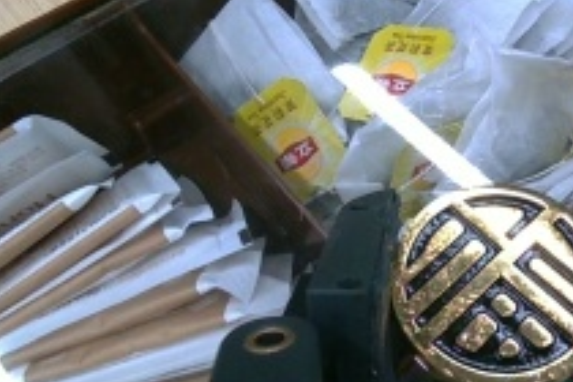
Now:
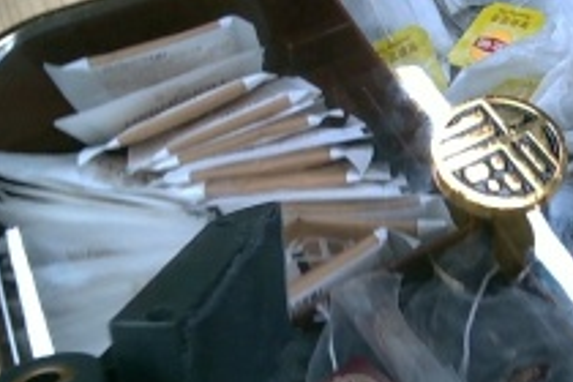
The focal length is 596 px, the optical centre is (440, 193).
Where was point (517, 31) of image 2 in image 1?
[419, 60]
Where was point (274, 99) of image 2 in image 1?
[115, 214]
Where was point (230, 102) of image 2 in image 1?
[54, 231]
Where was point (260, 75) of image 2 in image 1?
[87, 187]
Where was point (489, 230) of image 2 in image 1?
hidden
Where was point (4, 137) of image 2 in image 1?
out of view
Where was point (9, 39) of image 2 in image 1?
out of view
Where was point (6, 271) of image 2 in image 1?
out of view
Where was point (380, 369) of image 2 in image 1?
out of view
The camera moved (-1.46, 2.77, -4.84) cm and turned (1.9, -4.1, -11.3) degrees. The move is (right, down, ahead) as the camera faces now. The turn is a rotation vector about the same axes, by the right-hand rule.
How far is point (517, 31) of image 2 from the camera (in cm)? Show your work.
Same point in image 1: (419, 60)
Lens distortion: small
Without the rotation = (419, 60) rotated by (-1.9, 4.1, 11.3) degrees = (486, 83)
Shift in y = 83 − 31 = 52 px
Pixels from centre = 83 − 193 = -110 px
Depth = (focal length × move down − pixels from centre × move ahead) / shift = (596 × 2.77 − (-110) × (-4.84)) / 52 = (1650.92 − 532.4) / 52 = 1118.52 / 52 = 21.5 cm
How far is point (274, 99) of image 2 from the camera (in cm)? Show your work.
Same point in image 1: (115, 214)
Lens distortion: small
Without the rotation = (115, 214) rotated by (-1.9, 4.1, 11.3) degrees = (168, 175)
Shift in x = 168 − 274 = -106 px
Pixels from centre = 168 − 440 = -272 px
Depth = (focal length × move right − pixels from centre × move ahead) / shift = (596 × (-1.46) − (-272) × (-4.84)) / (-106) = (-870.16 − 1316.48) / (-106) = -2186.64 / (-106) = 20.6 cm
